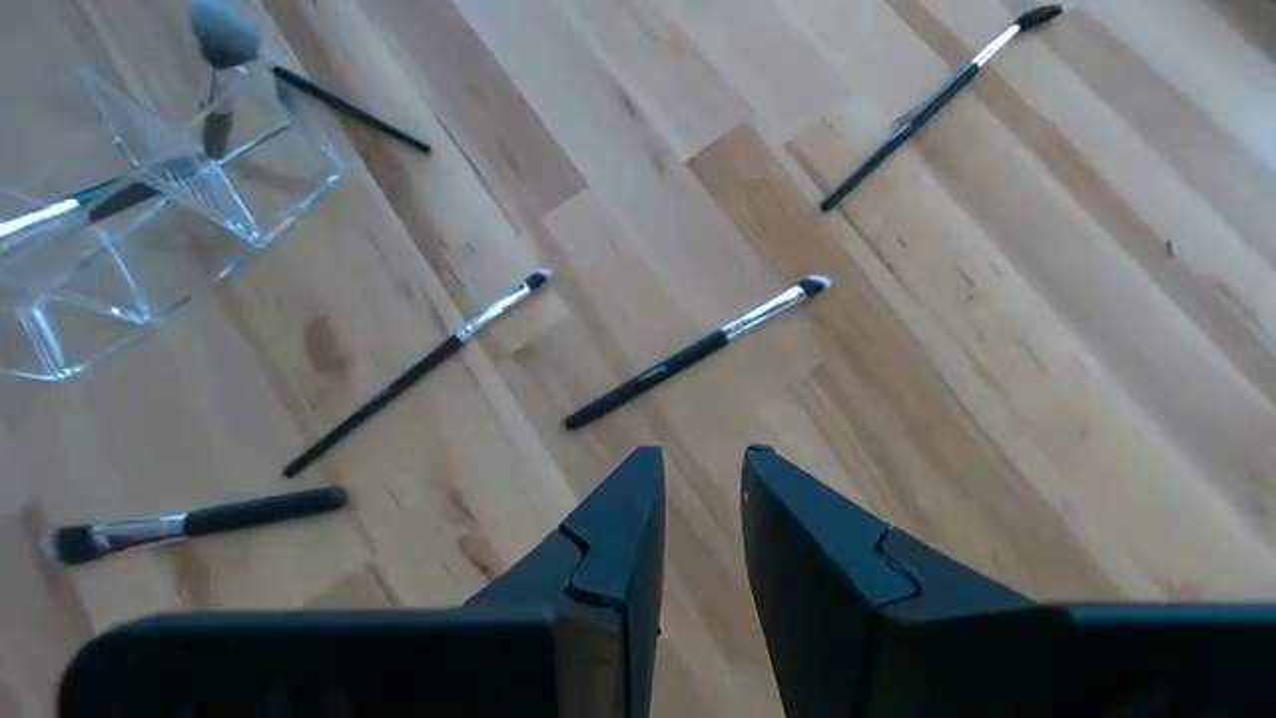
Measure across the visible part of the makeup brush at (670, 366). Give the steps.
Real span ≈ 13.9 cm
Edges: (565, 426), (827, 277)
Span in the image = sqrt((827 - 565)^2 + (426 - 277)^2) = 301 px
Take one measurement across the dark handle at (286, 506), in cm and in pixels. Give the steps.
Real span ≈ 7.6 cm
Edges: (186, 525), (345, 496)
Span in the image = sqrt((345 - 186)^2 + (525 - 496)^2) = 162 px
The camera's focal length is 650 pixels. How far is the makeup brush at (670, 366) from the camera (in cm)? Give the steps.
Distance = focal length * real span / span in the image = 650 * 13.9 / 301 = 30.0 cm
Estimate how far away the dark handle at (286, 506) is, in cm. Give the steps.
Distance = focal length * real span / span in the image = 650 * 7.6 / 162 = 30.5 cm
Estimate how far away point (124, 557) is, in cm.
30.2
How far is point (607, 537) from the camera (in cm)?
7.1
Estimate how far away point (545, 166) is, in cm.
32.5
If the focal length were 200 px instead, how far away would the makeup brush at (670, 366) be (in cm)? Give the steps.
Distance = focal length * real span / span in the image = 200 * 13.9 / 301 = 9.2 cm
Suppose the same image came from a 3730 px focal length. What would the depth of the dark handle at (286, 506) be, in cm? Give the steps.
Distance = focal length * real span / span in the image = 3730 * 7.6 / 162 = 175.0 cm
